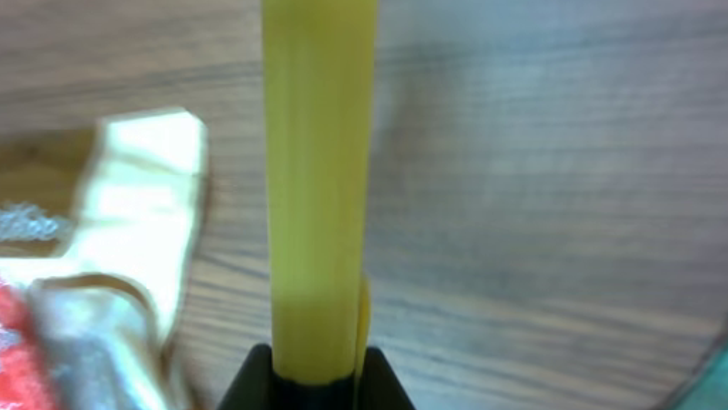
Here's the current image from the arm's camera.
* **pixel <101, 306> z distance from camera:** 184mm
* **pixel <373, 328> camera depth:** 206mm
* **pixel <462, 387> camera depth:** 207mm
